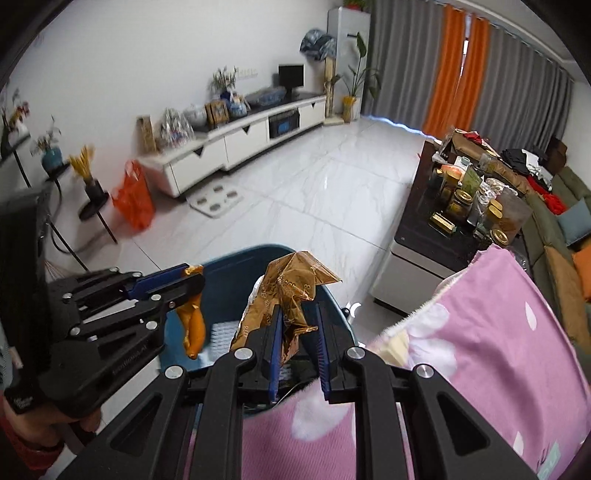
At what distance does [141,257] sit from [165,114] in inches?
37.53

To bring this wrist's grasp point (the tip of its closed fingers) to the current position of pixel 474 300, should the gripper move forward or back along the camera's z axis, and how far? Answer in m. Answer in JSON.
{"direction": "forward", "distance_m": 0.046}

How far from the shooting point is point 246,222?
126.4 cm

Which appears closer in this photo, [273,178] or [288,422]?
[288,422]

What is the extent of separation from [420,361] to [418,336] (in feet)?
0.070

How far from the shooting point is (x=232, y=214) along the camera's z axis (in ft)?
4.286

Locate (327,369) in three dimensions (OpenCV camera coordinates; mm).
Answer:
(10, 39, 70)

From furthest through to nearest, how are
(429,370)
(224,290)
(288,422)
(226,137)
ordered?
(226,137)
(224,290)
(288,422)
(429,370)

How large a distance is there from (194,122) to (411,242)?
1.521m

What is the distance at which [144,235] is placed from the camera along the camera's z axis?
46.88 inches

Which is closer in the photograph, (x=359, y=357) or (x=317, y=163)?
(x=359, y=357)

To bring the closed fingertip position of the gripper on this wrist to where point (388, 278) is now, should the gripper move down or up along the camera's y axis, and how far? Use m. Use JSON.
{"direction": "down", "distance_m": 0.045}

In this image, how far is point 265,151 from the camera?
186.8cm

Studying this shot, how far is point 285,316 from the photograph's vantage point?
11.6cm

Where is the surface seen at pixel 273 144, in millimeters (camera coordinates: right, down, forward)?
(-216, -983, 1837)

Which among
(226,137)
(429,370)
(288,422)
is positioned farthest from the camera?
(226,137)

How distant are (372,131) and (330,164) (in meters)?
1.253

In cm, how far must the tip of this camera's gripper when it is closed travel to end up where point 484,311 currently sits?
19.2

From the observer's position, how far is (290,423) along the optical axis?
119mm

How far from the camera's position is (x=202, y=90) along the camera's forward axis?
1.273 m

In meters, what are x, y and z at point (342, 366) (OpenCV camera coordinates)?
(0.016, 0.039, 0.073)

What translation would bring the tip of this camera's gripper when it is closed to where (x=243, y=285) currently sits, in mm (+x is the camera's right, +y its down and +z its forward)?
(-74, 4, 175)

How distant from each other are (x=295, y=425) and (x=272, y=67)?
2548 mm

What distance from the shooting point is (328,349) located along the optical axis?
0.079 metres

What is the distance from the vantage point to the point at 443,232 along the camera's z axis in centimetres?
70.3

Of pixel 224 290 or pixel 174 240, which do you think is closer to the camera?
pixel 224 290

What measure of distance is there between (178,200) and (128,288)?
5.069 feet
